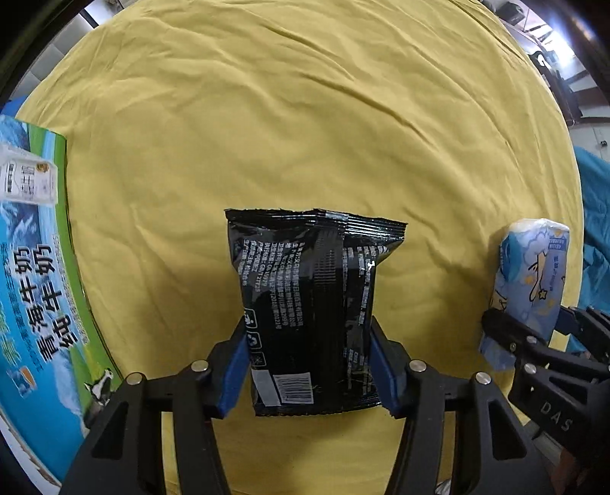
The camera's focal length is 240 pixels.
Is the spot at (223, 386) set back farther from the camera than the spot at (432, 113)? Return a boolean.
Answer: false
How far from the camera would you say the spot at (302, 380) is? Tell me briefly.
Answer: Looks like 9.4 centimetres.
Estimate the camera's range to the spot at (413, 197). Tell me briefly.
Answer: Around 12.1 centimetres.
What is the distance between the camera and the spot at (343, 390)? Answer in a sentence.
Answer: The depth is 9.6 centimetres.
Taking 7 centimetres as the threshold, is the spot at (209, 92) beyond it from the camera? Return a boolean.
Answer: true
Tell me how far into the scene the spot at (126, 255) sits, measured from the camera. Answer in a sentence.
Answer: It's roughly 11.6 centimetres from the lens.
